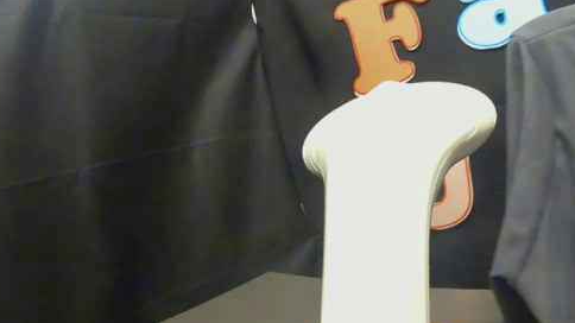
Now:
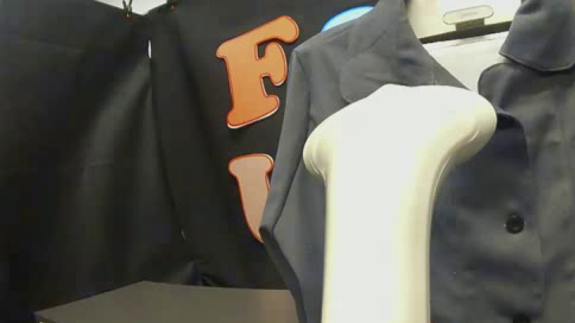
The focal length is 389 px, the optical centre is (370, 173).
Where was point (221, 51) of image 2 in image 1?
[340, 12]
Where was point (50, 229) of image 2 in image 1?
[157, 218]
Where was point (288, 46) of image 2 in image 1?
[420, 7]
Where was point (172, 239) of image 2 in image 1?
[293, 217]
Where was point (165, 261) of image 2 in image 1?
[281, 241]
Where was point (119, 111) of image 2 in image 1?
[228, 82]
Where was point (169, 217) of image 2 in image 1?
[289, 195]
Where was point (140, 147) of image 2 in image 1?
[255, 121]
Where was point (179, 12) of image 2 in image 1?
out of view
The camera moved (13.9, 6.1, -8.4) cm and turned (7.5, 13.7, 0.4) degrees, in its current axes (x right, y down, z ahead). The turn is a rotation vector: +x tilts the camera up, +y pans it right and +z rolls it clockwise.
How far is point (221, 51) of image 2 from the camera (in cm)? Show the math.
Match in image 1: (340, 12)
Lens distortion: too large to triangulate
Depth by eye ≈ 111.1 cm
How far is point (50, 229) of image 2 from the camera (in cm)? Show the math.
Match in image 1: (157, 218)
Lens distortion: too large to triangulate
Depth by eye ≈ 75.0 cm
